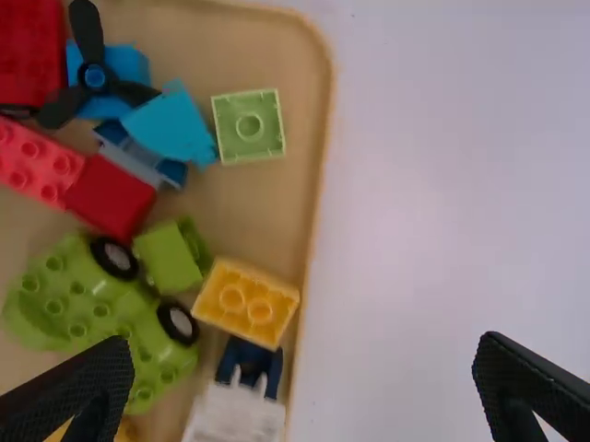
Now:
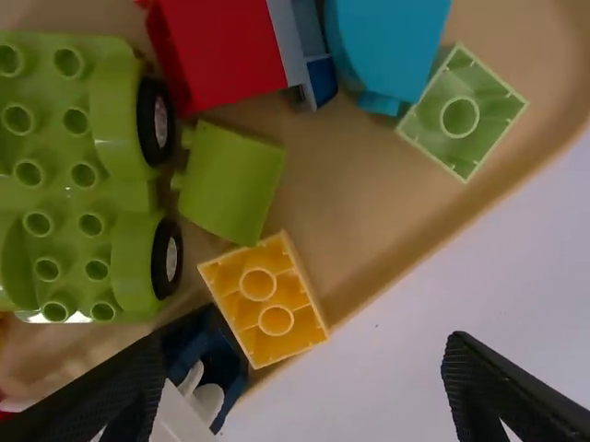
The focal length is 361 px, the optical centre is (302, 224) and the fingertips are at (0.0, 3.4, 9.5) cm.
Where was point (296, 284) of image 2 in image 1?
[252, 282]
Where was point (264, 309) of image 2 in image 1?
[248, 310]
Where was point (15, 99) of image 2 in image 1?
[47, 299]
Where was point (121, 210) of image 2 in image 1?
[131, 316]
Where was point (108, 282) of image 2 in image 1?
[155, 358]
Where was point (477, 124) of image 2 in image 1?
[262, 120]
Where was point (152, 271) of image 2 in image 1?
[171, 335]
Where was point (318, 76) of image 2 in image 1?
[170, 168]
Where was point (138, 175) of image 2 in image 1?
[125, 291]
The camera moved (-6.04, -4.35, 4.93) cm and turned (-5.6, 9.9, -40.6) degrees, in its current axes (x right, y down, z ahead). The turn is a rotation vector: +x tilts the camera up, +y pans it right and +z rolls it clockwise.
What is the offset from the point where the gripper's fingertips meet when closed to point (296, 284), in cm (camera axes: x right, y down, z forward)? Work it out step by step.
In image 1: (252, 282)
Lens distortion: small
With the camera's turn undone = (252, 282) rotated by (5.6, -9.9, 40.6) degrees = (177, 181)
Parallax in x = 177 - 296 = -119 px
Pixels from centre = 177 - 302 = -125 px
Depth = (focal length * move right - pixels from centre * move ahead) / parallax = (361 * (-6.04) - (-125) * 4.93) / (-119) = (-2180.44 - (-616.25)) / (-119) = -1564.19 / (-119) = 13.1 cm
Right of the camera = (x - centre x) * depth / focal length = (296 - 302) * 13.1 / 361 = -0.2 cm
Down from the camera = (y - centre y) * depth / focal length = (284 - 224) * 13.1 / 361 = 2.2 cm
Offset = (right, down, depth) - fingertips = (-0.2, 2.2, 13.1) - (0.0, 3.4, 9.5) = (-0.2, -1.2, 3.6) cm
Between the fingers? no
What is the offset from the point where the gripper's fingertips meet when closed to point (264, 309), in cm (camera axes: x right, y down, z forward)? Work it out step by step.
In image 1: (248, 310)
Lens distortion: small
With the camera's turn undone = (248, 310) rotated by (5.6, -9.9, 40.6) degrees = (155, 200)
Parallax in x = 155 - 264 = -109 px
Pixels from centre = 155 - 302 = -147 px
Depth = (focal length * move right - pixels from centre * move ahead) / parallax = (361 * (-6.04) - (-147) * 4.93) / (-109) = (-2180.44 - (-724.71)) / (-109) = -1455.73 / (-109) = 13.4 cm
Right of the camera = (x - centre x) * depth / focal length = (264 - 302) * 13.4 / 361 = -1.4 cm
Down from the camera = (y - centre y) * depth / focal length = (309 - 224) * 13.4 / 361 = 3.2 cm
Offset = (right, down, depth) - fingertips = (-1.4, 3.2, 13.4) - (0.0, 3.4, 9.5) = (-1.4, -0.2, 3.9) cm
Between the fingers? no
